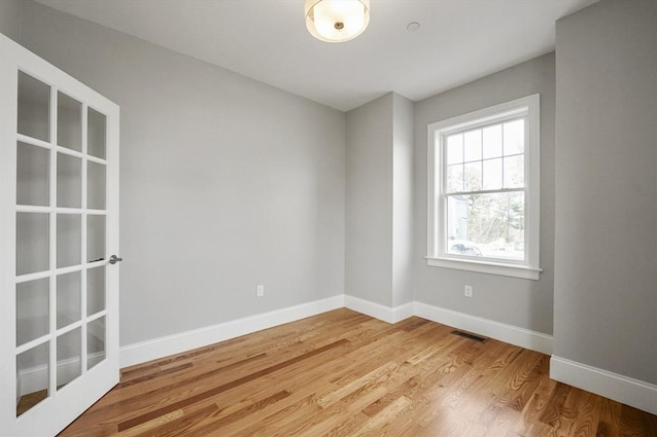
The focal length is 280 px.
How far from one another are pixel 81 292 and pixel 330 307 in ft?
8.52

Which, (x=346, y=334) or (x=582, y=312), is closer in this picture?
(x=582, y=312)

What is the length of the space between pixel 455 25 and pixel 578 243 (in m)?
1.88

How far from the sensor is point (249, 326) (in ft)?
9.82

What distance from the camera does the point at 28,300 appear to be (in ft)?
4.95

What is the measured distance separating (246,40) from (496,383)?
3360 mm

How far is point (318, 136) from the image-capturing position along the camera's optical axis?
12.1 feet

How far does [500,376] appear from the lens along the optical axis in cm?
218

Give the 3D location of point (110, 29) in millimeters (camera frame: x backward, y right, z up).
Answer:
(-2259, -1728, 1502)

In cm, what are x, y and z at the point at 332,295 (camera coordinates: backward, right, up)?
(-379, 5, -103)

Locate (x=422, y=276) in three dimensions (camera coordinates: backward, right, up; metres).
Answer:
(-3.54, 1.17, -0.72)

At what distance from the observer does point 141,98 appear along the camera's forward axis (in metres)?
2.39

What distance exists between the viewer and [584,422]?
1.70 metres

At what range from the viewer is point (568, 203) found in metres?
2.11

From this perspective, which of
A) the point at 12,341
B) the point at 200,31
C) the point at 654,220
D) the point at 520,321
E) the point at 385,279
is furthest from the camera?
the point at 385,279

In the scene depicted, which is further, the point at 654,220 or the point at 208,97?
the point at 208,97

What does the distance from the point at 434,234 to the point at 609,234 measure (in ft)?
5.36

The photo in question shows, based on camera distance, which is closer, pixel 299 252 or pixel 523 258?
pixel 523 258

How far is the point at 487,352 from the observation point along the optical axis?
2.60 meters

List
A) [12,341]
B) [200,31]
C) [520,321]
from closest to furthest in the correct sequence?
[12,341]
[200,31]
[520,321]

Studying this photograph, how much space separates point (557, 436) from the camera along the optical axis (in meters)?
1.57

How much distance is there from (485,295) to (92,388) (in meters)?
3.37

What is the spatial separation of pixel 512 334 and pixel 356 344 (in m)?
1.51
